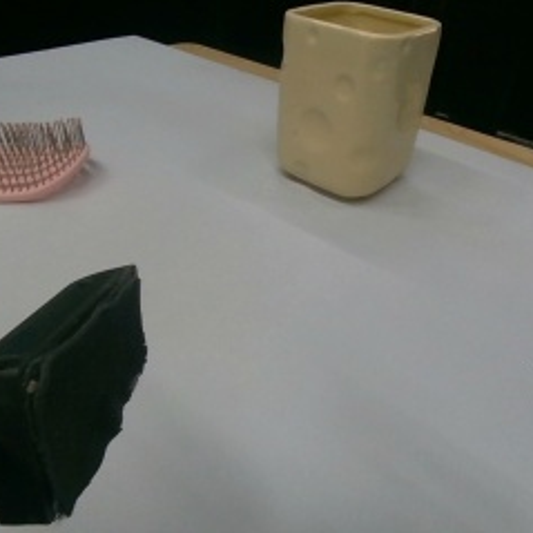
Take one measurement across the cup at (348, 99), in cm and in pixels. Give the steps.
True span ≈ 9.7 cm
Endpoints: (279, 85), (421, 115)
Span in the image = √((421 - 279)² + (115 - 85)²) = 145 px
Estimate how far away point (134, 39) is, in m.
0.63
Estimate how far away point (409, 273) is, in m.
0.28
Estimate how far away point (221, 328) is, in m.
0.23
